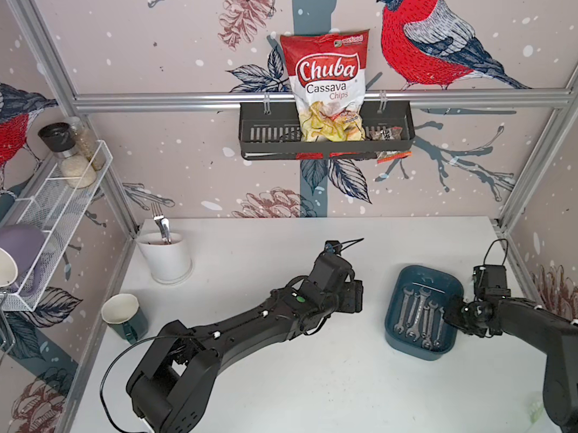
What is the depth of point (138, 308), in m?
0.92
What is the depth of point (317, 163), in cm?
114.6
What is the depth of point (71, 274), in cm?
98.0
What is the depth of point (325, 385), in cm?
90.5
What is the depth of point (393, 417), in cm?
85.3
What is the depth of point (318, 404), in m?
0.88
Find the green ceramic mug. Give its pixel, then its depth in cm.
(122, 311), 93.5 cm
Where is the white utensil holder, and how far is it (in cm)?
(169, 260), 102.4 cm
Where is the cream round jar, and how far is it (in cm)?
(73, 166), 84.9 cm
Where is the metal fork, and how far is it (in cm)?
(156, 212), 108.3 cm
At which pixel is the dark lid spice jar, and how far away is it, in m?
(60, 141), 0.793 m
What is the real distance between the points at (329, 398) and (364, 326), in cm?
20.2
